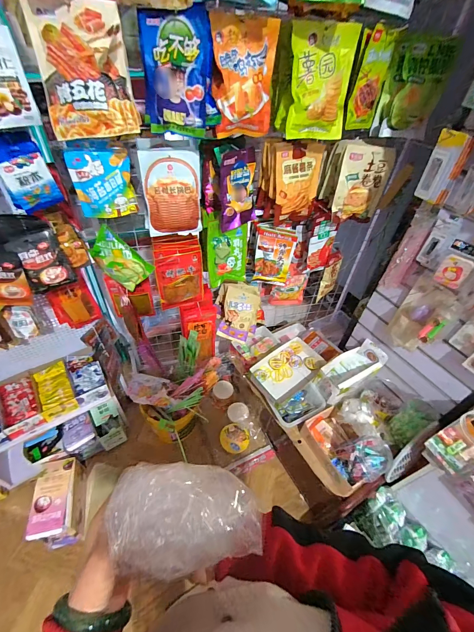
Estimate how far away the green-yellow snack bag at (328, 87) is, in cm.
75.4
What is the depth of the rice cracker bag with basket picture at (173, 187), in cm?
83.9
